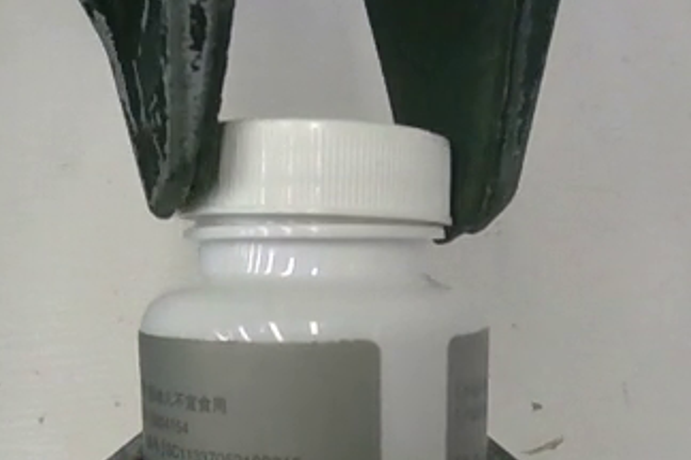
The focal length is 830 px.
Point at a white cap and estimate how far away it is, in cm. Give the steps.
Location: (284, 167)
Endpoints: (219, 168), (447, 174)
Span in pixels = √((447 − 219)² + (174 − 168)²) = 228 px
True span ≈ 3.0 cm
Depth = focal length × true span ÷ span in pixels = 830 × 3.0 ÷ 228 = 10.9 cm
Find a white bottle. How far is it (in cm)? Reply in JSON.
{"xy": [316, 375], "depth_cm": 9.9}
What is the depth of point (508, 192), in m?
0.12
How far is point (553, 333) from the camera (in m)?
0.34
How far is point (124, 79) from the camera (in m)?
0.11
